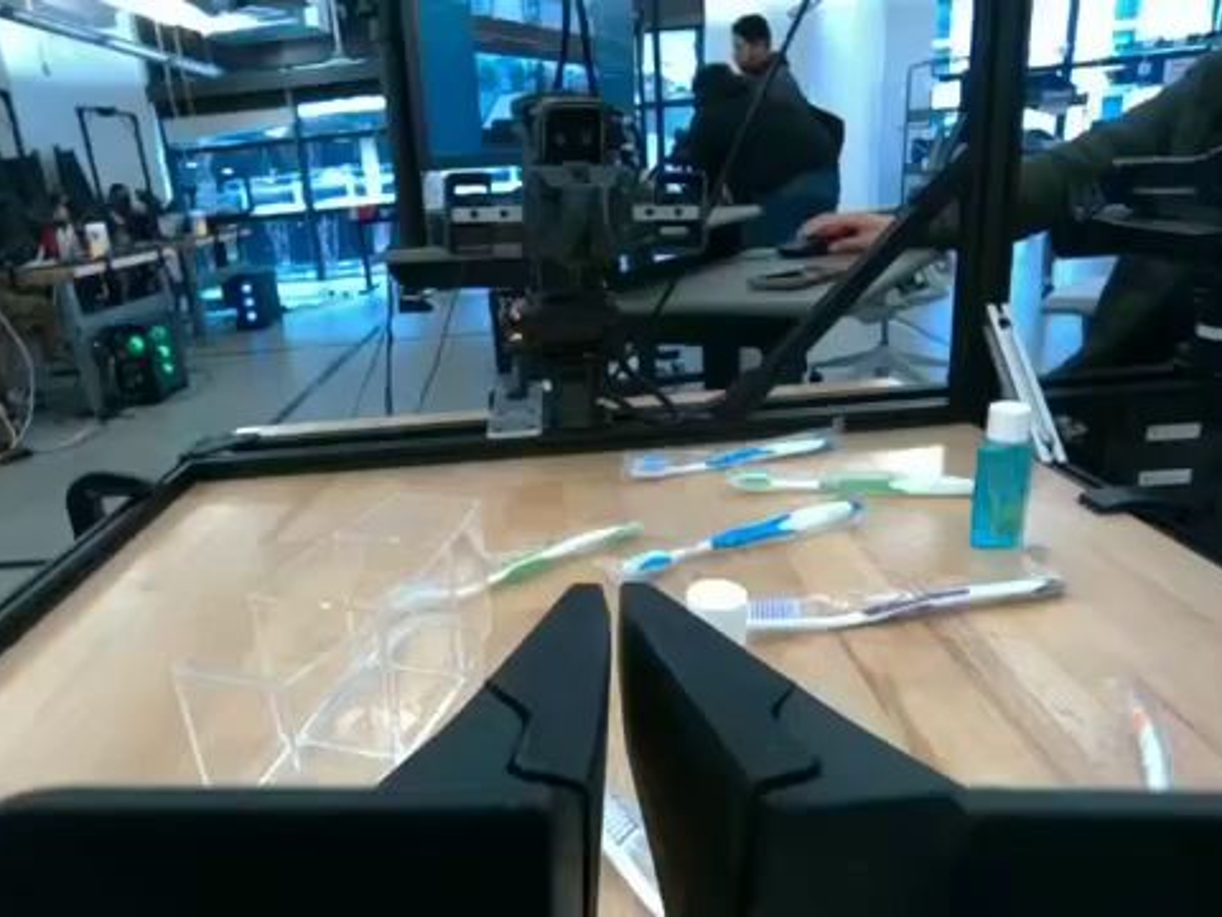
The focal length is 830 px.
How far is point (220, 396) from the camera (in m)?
4.646
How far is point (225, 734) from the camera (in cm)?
40.0
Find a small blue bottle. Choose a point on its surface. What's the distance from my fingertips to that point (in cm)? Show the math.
Where the fingertips would meet: pixel (604, 611), depth ~ 11.0 cm
Small blue bottle: pixel (1006, 447), depth ~ 48.9 cm
Forward = object depth - fingertip depth = 48.9 - 11.0 = 37.9 cm
Right of the fingertips ~ 27.6 cm
Down from the fingertips ~ -3.1 cm
Total distance = sqrt(forward**2 + right**2 + down**2) = sqrt(37.9**2 + 27.6**2 + (-3.1)**2) = 47.0 cm
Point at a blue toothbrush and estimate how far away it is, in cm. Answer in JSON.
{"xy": [818, 518], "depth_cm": 55.7}
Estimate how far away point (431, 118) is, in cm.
117.4
